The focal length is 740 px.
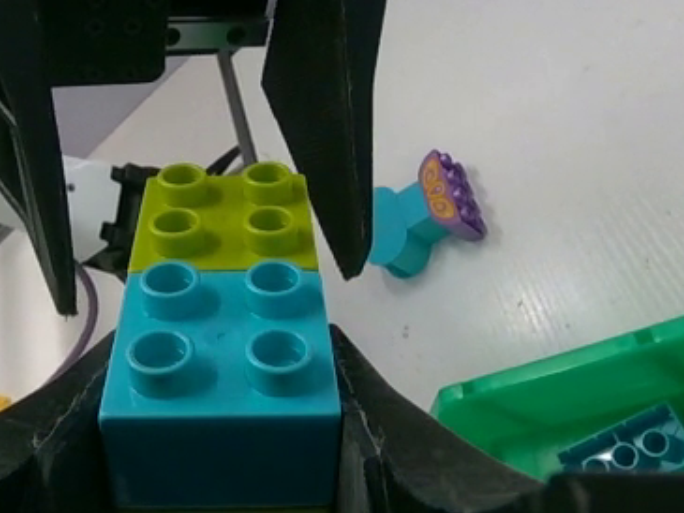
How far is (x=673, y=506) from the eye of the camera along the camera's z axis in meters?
0.035

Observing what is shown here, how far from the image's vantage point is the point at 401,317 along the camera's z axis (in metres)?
0.531

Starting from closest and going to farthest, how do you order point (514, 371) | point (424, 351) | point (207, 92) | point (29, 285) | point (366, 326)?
point (514, 371) < point (424, 351) < point (366, 326) < point (207, 92) < point (29, 285)

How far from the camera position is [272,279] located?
11.3 cm

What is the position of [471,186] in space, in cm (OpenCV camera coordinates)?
(8.9, -5.0, 53.0)

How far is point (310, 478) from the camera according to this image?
0.101 meters

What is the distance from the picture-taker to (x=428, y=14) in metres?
0.614

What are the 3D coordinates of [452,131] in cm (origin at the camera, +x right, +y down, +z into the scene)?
(8.1, -9.3, 55.8)

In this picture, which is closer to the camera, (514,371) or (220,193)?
(220,193)

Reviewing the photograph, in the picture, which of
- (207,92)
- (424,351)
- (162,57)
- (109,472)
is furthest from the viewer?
(207,92)

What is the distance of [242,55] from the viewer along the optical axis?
76.6cm

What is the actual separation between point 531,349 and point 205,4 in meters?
0.326

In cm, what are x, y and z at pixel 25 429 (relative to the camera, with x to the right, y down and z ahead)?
(-3.8, 2.1, 8.5)

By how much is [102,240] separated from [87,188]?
39mm

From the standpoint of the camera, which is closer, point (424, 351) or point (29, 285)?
point (424, 351)

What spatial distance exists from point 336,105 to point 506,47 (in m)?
0.419

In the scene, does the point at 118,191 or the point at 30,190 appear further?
the point at 118,191

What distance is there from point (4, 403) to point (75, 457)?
0.813m

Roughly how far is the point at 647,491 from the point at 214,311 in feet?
0.261

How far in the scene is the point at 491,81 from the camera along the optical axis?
21.69 inches

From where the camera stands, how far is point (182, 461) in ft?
0.319

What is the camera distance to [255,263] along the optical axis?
110mm
